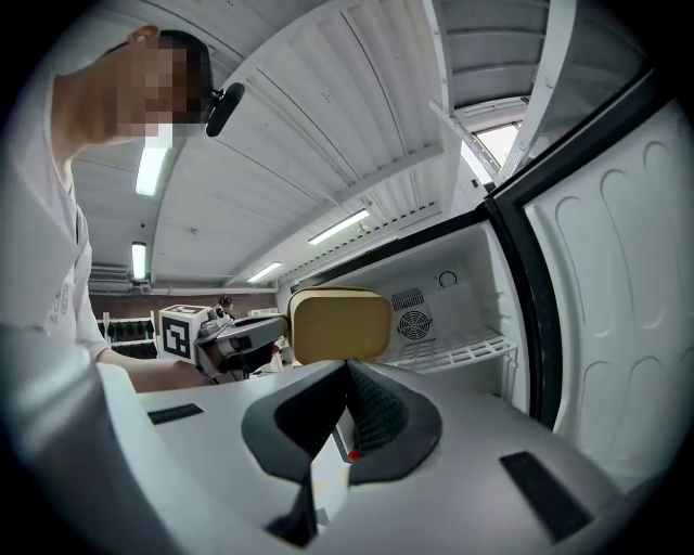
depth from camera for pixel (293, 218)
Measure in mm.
2653
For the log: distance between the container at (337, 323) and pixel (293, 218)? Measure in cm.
281.9
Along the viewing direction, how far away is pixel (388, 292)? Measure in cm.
46.3
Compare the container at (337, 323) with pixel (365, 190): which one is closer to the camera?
container at (337, 323)
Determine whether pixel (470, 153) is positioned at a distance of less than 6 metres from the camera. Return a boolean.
True
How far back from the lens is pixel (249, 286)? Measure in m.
4.343
